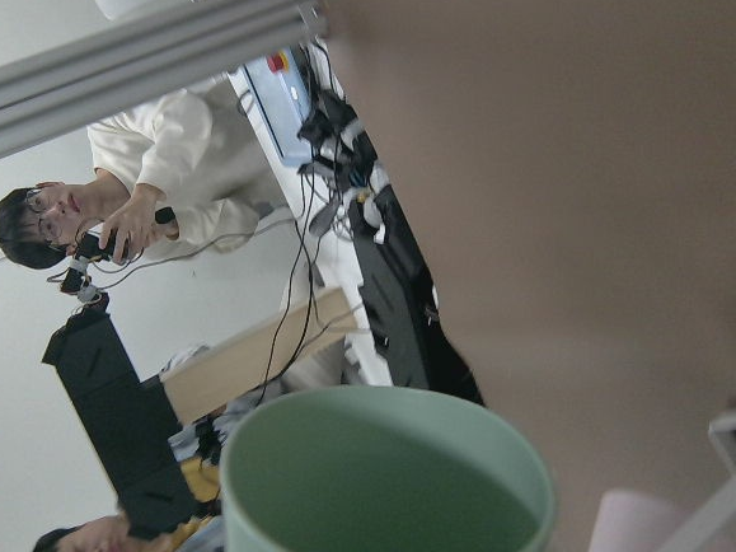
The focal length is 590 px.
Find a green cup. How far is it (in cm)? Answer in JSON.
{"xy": [336, 468], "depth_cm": 17.1}
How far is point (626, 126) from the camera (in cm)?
31.7
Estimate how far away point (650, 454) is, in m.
0.398
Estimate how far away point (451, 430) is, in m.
0.163
